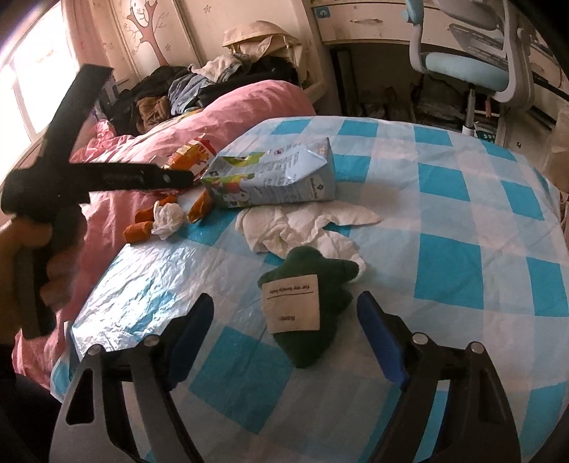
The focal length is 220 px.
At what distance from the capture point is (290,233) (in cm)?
16.8

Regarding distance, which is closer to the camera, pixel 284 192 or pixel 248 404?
pixel 248 404

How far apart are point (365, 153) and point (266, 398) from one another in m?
0.257

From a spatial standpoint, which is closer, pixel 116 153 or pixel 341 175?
pixel 341 175

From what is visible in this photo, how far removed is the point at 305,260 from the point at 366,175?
0.131 m

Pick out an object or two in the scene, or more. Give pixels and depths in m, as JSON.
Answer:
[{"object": "green pouch", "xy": [305, 303], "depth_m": 0.109}]

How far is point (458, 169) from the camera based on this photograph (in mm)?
178

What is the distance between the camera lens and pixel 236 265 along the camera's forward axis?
0.170 m

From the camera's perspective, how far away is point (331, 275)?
11.9 centimetres

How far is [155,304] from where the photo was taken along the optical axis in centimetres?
16.0

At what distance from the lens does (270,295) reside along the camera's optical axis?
120 millimetres

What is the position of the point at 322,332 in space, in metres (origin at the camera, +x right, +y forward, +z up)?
(0.019, 0.101, -0.046)

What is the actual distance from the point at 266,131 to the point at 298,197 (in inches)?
8.54

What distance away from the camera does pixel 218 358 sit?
0.121 m

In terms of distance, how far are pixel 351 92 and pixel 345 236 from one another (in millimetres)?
1232

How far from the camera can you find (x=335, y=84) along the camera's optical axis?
2.826 feet

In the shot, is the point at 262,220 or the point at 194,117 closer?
the point at 262,220

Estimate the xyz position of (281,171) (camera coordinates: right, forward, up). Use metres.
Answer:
(-0.003, 0.182, 0.058)
